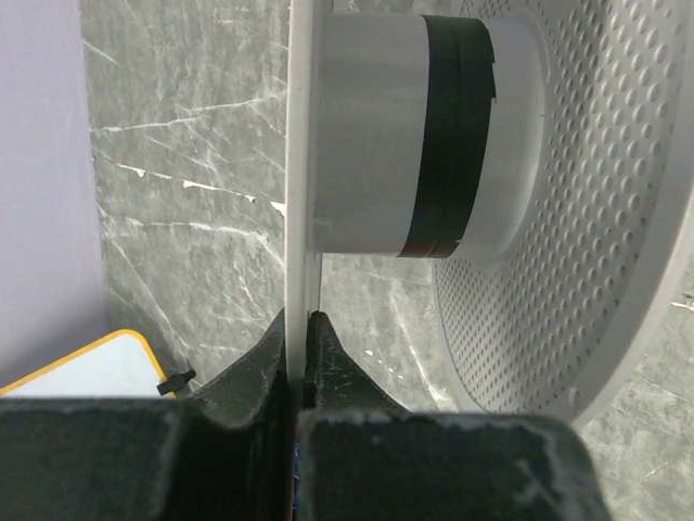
Compute the depth difference, point x=74, y=321 minus point x=525, y=375. Answer in cm.
=> 42.5
Compute the depth difference, point x=99, y=75 minus point x=670, y=385. Answer in cm.
=> 21.5
Compute the depth difference, point x=13, y=378 minus point x=692, y=416. Answer in cm.
=> 25.6
depth from camera for point x=602, y=433
Answer in cm.
=> 29.2
